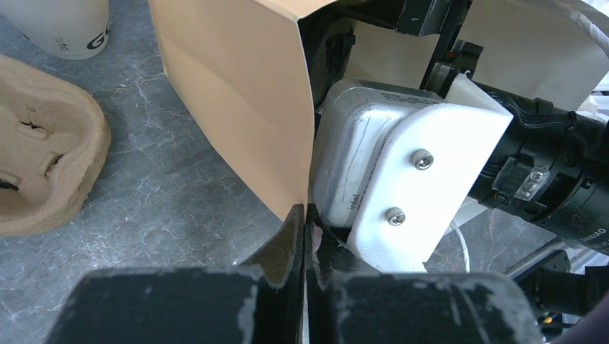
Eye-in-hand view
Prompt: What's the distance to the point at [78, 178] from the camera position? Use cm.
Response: Around 19.9 cm.

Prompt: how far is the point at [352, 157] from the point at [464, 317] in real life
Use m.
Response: Around 0.056 m.

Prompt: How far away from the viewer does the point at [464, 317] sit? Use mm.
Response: Around 30 mm.

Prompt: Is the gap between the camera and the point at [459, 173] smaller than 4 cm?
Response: No.

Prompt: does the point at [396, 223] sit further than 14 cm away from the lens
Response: No.

